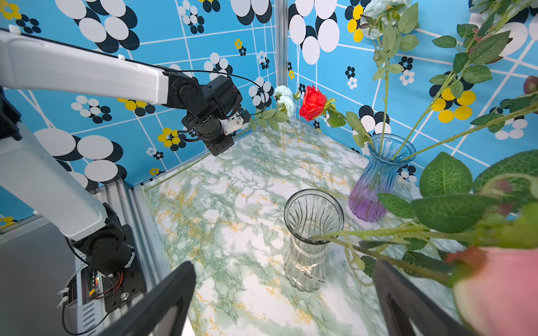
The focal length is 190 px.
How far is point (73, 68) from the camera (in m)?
0.268
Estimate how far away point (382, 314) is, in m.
0.393
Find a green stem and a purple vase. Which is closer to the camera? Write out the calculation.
Green stem: pixel (479, 127), depth ≈ 29.0 cm
Purple vase: pixel (380, 174), depth ≈ 43.9 cm
Comparison: 29.0 < 43.9
Answer: green stem
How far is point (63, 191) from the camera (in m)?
0.329
